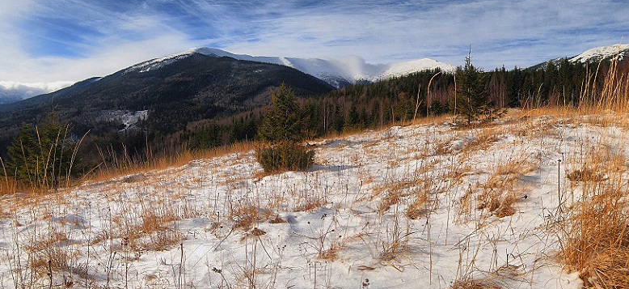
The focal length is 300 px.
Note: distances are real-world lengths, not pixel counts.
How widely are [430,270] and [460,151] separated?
182 inches

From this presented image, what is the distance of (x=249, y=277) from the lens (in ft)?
7.19

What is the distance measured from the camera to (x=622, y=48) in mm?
2388

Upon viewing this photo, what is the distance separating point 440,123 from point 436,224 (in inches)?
509

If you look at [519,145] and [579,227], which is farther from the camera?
[519,145]

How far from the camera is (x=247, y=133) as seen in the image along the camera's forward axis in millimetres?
53711

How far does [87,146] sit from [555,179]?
6922cm

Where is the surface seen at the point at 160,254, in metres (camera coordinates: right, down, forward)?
(-1.46, 1.04, 2.93)

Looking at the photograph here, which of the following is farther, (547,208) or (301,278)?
(547,208)

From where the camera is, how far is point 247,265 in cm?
254

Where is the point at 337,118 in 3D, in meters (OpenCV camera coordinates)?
(3.71, -4.11, 47.11)

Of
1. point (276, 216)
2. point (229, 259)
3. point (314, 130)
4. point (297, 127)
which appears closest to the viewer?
point (229, 259)

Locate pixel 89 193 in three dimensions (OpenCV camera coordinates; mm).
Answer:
(-5670, 1217, 7824)

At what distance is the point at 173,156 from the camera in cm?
1521

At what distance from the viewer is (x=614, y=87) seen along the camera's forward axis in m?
2.81

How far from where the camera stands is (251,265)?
248cm

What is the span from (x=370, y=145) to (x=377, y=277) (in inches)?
355

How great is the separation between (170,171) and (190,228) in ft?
25.7

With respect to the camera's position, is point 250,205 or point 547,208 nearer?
point 547,208

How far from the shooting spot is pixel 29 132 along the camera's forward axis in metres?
15.7

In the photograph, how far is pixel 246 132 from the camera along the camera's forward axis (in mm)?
53433

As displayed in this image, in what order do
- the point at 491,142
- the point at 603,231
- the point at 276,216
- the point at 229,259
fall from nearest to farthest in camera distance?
the point at 603,231
the point at 229,259
the point at 276,216
the point at 491,142

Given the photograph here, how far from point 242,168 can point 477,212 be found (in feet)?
23.4
